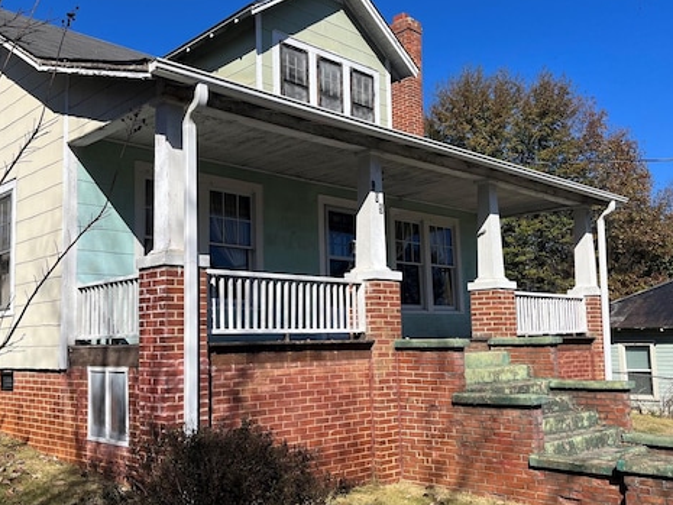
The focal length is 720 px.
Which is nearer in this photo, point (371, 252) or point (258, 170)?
point (371, 252)

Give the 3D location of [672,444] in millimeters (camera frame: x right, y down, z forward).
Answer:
(3510, 2020, 7731)

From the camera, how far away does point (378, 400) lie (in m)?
8.30

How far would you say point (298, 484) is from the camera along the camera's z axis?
5334 mm

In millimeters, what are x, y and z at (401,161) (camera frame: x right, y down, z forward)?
(857, -1209, 9590)

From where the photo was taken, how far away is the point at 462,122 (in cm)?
3181

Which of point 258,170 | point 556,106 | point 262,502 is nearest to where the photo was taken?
point 262,502

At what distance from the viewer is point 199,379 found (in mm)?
6604

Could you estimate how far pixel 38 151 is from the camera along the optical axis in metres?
8.69

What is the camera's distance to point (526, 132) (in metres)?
31.0

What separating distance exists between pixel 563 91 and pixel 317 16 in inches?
866

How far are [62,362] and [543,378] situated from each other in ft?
19.6

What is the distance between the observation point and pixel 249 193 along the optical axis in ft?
34.1

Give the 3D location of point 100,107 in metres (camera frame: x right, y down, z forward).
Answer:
(-2.62, -1.61, 7.83)

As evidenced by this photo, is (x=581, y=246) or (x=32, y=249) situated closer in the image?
(x=32, y=249)

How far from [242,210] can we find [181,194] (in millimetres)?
3505

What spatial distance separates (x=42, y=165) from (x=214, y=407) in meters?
3.95

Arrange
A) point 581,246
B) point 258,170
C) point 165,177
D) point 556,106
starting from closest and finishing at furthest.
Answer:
point 165,177, point 258,170, point 581,246, point 556,106

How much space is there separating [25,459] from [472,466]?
490 cm

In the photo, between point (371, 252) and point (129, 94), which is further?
point (371, 252)

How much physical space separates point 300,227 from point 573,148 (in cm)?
2267

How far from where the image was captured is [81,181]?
26.9 ft

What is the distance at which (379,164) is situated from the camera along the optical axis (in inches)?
361
